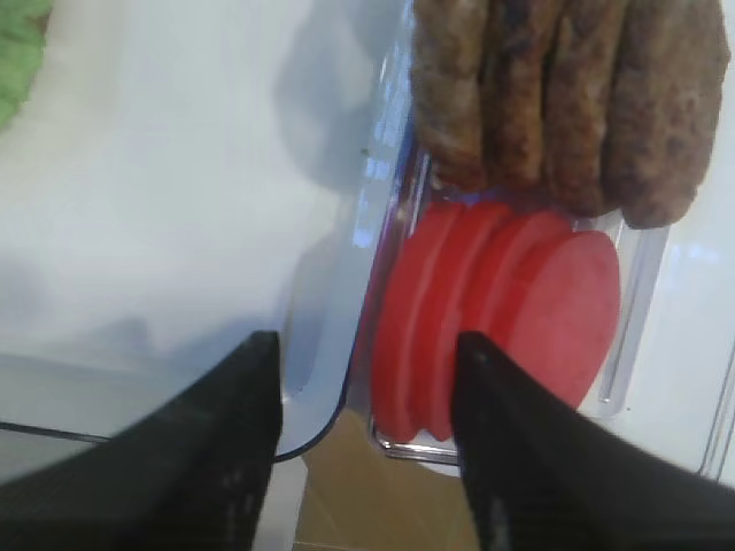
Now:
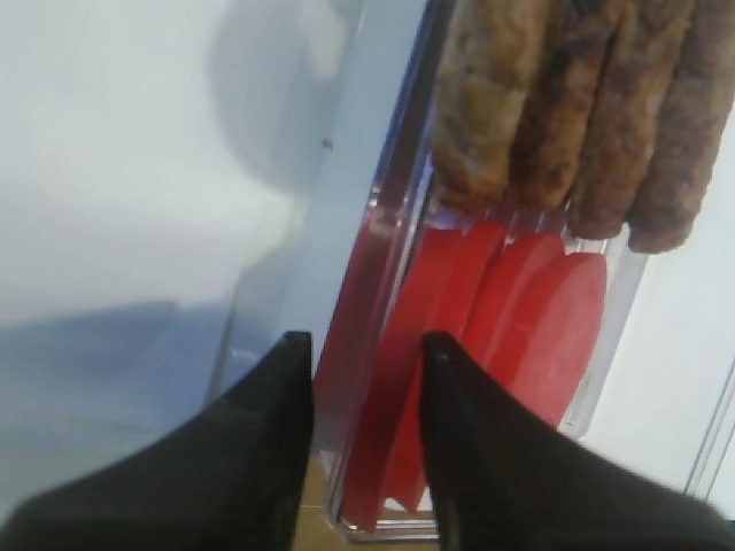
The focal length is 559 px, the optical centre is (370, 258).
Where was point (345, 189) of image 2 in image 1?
[380, 188]
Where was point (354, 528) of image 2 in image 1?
[387, 445]
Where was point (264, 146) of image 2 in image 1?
[316, 157]
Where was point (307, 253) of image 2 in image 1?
[352, 239]
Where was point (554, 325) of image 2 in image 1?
[553, 286]
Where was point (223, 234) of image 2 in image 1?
[287, 225]
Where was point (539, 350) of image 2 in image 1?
[539, 305]
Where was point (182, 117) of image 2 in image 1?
[256, 138]
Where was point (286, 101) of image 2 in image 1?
[331, 123]
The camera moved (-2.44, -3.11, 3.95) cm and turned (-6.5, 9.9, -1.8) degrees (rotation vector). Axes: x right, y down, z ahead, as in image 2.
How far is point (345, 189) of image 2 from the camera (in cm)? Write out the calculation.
In image 1: (380, 188)
Lens distortion: small
With the camera's turn undone = (380, 188) rotated by (6.5, -9.9, 1.8) degrees = (285, 120)
Shift in y = 120 - 189 = -69 px
Pixels from centre = 120 - 258 = -138 px
Depth = (focal length * move down - pixels from centre * move ahead) / shift = (559 * (-3.11) - (-138) * 3.95) / (-69) = (-1738.49 - (-545.1)) / (-69) = -1193.39 / (-69) = 17.3 cm
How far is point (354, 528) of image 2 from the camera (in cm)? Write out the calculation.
In image 1: (387, 445)
Lens distortion: small
With the camera's turn undone = (387, 445) rotated by (6.5, -9.9, 1.8) degrees = (286, 377)
Shift in y = 377 - 528 = -151 px
Pixels from centre = 377 - 258 = 119 px
Depth = (focal length * move down - pixels from centre * move ahead) / shift = (559 * (-3.11) - 119 * 3.95) / (-151) = (-1738.49 - 470.05) / (-151) = -2208.54 / (-151) = 14.6 cm
